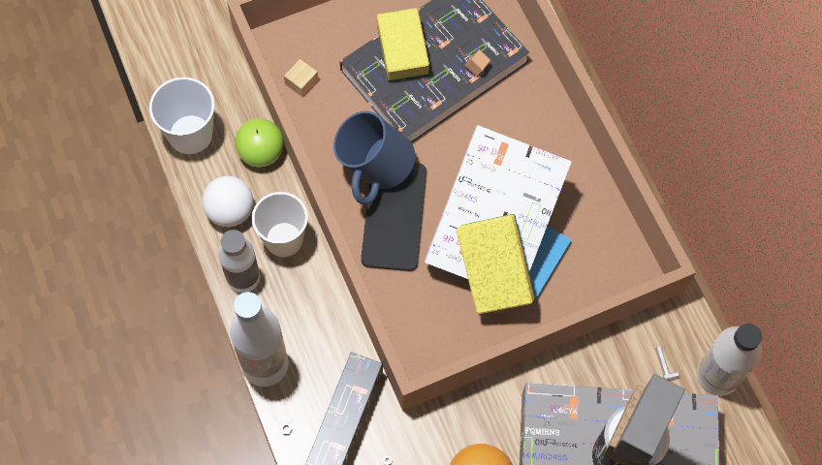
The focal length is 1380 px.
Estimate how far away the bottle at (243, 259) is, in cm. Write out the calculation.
Real size ~ 4.2 cm
Endpoints: (222, 265), (255, 256)
Apparent size = sqrt((255 - 222)**2 + (265 - 256)**2) = 34 px
Distance = focal length * real size / apparent size = 1380 * 4.2 / 34 = 170.5 cm
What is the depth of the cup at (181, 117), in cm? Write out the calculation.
Real size ~ 9.9 cm
Endpoints: (181, 77), (181, 152)
Apparent size = 152 - 77 = 75 px
Distance = focal length * real size / apparent size = 1380 * 9.9 / 75 = 182.2 cm
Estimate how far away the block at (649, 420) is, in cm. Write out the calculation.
Real size ~ 3.7 cm
Endpoints: (633, 412), (665, 428)
Apparent size = sqrt((665 - 633)**2 + (428 - 412)**2) = 36 px
Distance = focal length * real size / apparent size = 1380 * 3.7 / 36 = 141.8 cm
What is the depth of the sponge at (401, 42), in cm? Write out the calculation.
Real size ~ 9.3 cm
Endpoints: (396, 11), (409, 79)
Apparent size = sqrt((409 - 396)**2 + (79 - 11)**2) = 69 px
Distance = focal length * real size / apparent size = 1380 * 9.3 / 69 = 186.0 cm
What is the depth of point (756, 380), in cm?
253.2
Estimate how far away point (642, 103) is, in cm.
258.2
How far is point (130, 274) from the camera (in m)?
2.59
